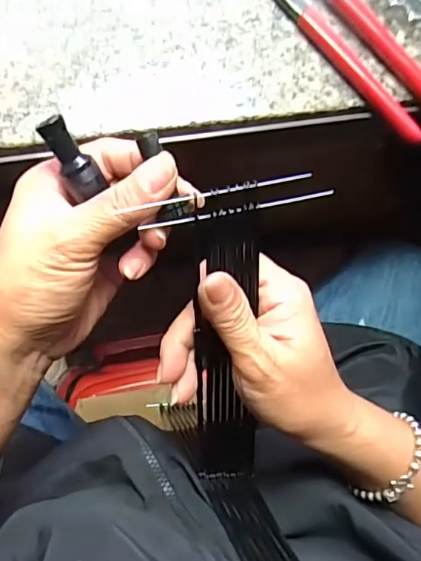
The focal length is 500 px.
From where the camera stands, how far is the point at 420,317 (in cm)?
51.4

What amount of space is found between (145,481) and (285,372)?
0.154m

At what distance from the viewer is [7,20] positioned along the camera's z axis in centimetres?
30.3

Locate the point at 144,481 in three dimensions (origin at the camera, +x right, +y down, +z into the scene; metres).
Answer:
(-0.045, 0.136, 0.338)

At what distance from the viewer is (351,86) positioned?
0.325 metres

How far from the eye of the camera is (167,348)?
260mm

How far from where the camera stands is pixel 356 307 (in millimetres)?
518

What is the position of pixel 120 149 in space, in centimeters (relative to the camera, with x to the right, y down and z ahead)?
(-4.3, -6.3, 23.6)

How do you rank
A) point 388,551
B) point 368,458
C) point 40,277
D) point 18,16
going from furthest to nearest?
point 18,16 → point 368,458 → point 388,551 → point 40,277

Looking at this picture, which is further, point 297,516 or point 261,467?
point 261,467

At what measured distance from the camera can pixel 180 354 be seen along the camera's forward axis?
260 mm

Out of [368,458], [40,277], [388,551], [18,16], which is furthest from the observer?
[18,16]

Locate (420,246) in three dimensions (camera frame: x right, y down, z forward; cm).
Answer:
(44.2, -7.1, 109.0)

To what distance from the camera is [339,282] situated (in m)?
0.555

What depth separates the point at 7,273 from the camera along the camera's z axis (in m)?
0.208

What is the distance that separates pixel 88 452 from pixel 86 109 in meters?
0.240

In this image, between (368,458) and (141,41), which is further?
(141,41)

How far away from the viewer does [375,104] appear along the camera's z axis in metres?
0.322

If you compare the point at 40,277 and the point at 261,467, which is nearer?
the point at 40,277

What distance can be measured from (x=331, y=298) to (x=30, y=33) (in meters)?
0.381

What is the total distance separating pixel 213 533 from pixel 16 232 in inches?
7.80

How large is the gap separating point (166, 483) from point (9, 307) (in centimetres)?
19.0

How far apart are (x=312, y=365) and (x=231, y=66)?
0.635ft
